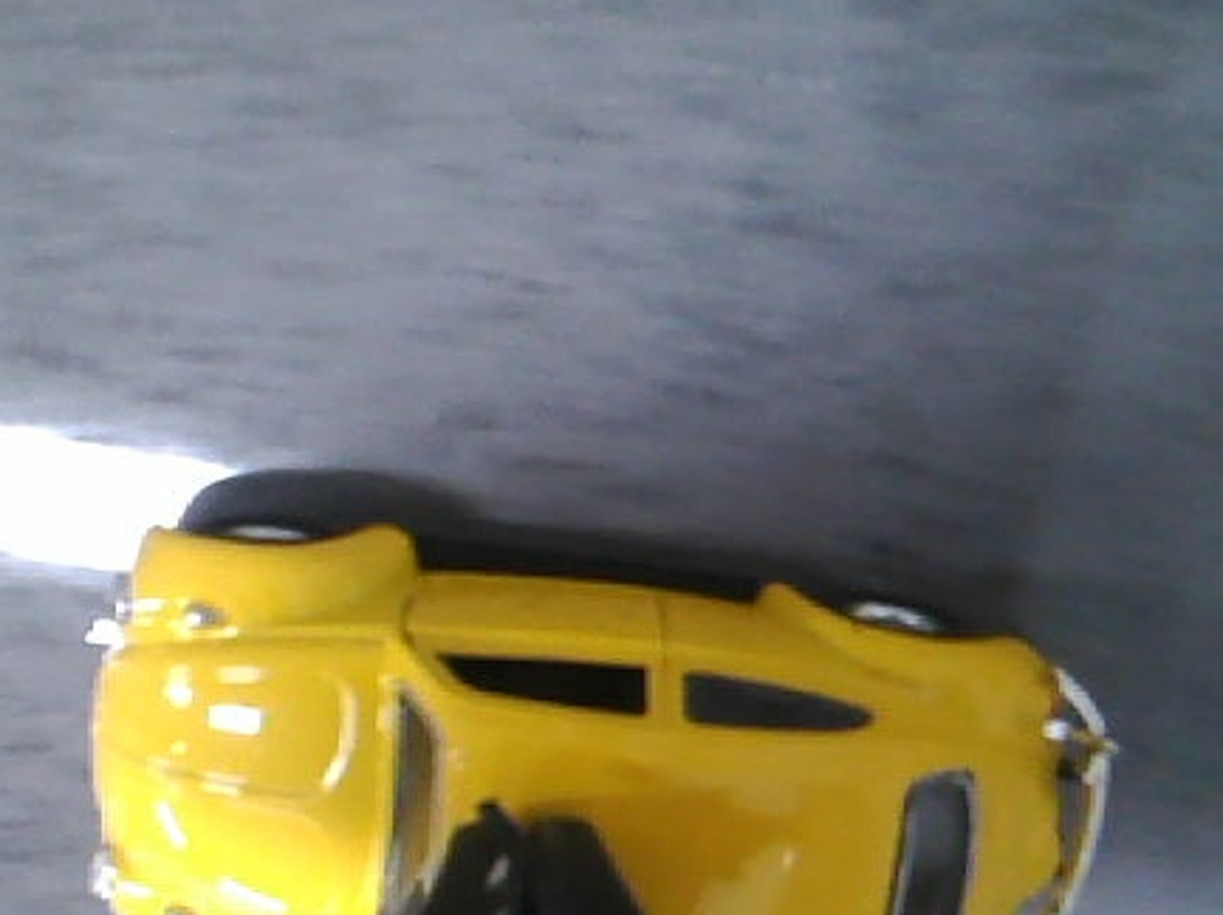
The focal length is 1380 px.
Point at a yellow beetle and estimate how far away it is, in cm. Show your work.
Location: (848, 800)
Edges: (98, 690), (1092, 858)
Span in pixels = sqrt((1092 - 98)**2 + (858 - 690)**2) = 1008 px
Physical span ~ 9.6 cm
Depth = focal length * physical span / span in pixels = 1380 * 9.6 / 1008 = 13.1 cm
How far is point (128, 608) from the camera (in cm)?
13.0
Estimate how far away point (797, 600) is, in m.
0.135
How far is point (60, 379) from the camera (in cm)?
14.8
